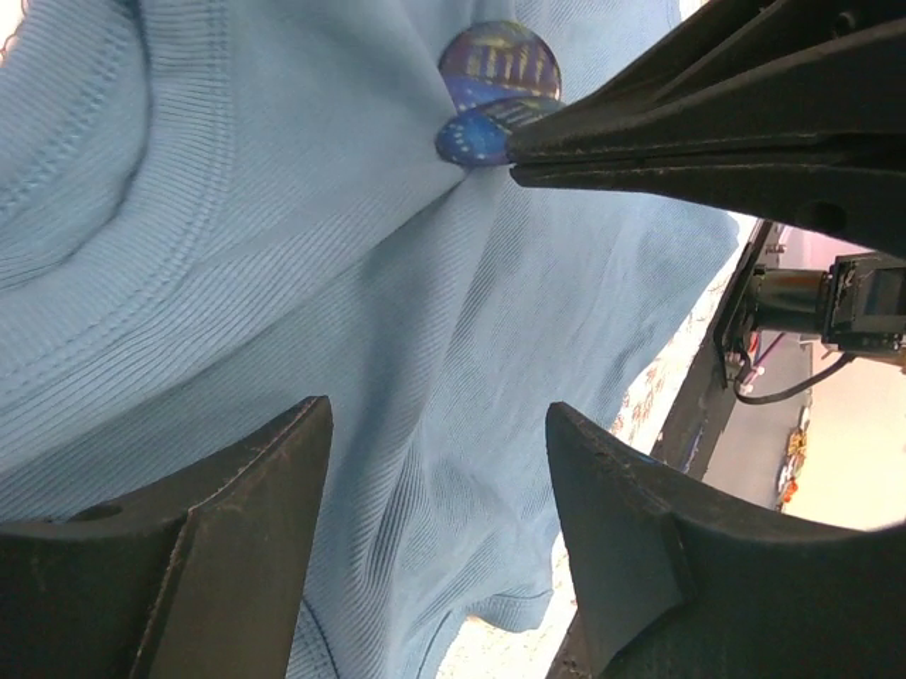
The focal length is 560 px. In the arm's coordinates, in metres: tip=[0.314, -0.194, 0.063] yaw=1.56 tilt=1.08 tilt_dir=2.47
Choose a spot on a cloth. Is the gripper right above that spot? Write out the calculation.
Cloth: at (241, 234)
Spot straight below the gripper: (360, 395)
Error right in the picture ≈ -0.040 m
Error up in the picture ≈ 0.047 m
Picture right, in the arm's axes = (cos(yaw), sin(yaw)) = (cos(1.56), sin(1.56)) = (0.011, 1.000)
Picture up, in the arm's axes = (-sin(yaw), cos(yaw)) = (-1.000, 0.011)
Move = error right * picture right + error up * picture up = -0.040 * (0.011, 1.000) + 0.047 * (-1.000, 0.011) = (-0.047, -0.039) m
New position = tip + move = (0.314, -0.194) + (-0.047, -0.039) = (0.267, -0.233) m
Distance to move = sqrt((-0.047)^2 + (-0.039)^2) = 0.061 m
Lined up (within 0.02 m)? 0.061 >= 0.02, so no
